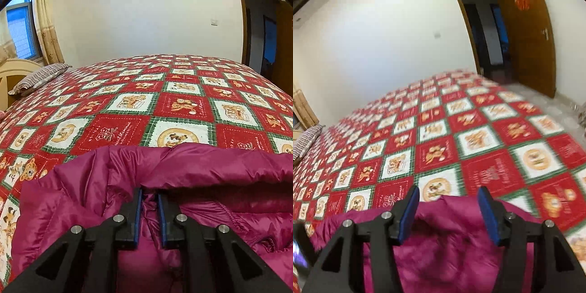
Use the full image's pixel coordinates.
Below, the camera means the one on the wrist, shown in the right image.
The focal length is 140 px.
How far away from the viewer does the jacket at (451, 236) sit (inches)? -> 5.7
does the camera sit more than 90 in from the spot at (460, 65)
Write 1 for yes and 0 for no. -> 0
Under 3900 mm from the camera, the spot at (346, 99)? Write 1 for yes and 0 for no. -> 1
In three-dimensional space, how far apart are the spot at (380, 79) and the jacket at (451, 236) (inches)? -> 80.6
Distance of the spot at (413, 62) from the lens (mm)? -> 1641
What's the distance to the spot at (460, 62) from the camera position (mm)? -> 1747
